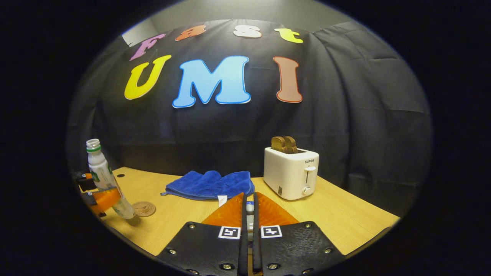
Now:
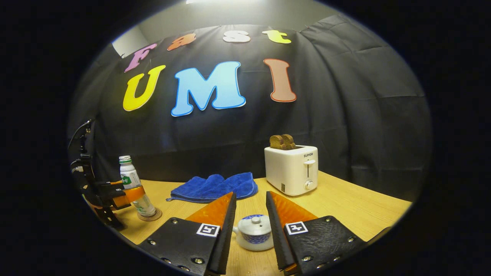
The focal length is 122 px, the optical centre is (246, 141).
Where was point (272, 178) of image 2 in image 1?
[269, 179]
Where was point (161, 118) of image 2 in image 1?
[161, 109]
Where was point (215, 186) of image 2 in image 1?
[212, 184]
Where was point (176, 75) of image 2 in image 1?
[181, 66]
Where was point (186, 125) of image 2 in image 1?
[187, 118]
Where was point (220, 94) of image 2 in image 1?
[225, 89]
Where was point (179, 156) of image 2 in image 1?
[177, 149]
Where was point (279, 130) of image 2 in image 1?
[281, 130]
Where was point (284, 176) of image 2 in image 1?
[282, 179]
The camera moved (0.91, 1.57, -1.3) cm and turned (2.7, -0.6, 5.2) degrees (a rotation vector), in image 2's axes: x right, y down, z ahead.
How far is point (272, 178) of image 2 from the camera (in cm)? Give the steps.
Same point in image 1: (269, 179)
Lens distortion: too large to triangulate
Estimated depth ~ 43.8 cm
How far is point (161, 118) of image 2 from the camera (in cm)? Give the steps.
Same point in image 1: (161, 109)
Lens distortion: too large to triangulate
Estimated depth ~ 48.8 cm
